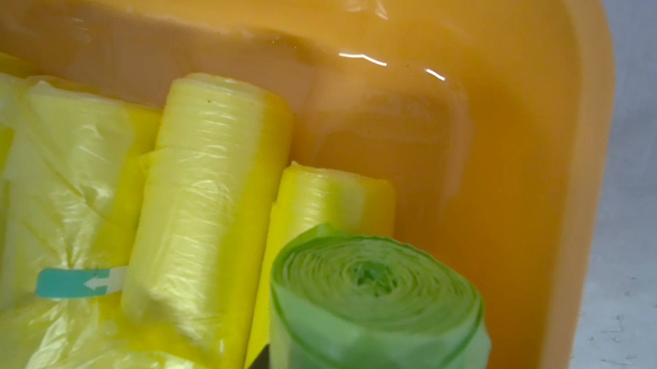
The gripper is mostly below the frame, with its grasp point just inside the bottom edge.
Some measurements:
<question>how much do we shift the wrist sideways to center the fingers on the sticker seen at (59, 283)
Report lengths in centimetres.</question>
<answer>10.9 cm to the left</answer>
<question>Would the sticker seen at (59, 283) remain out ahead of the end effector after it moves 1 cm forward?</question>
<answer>yes</answer>
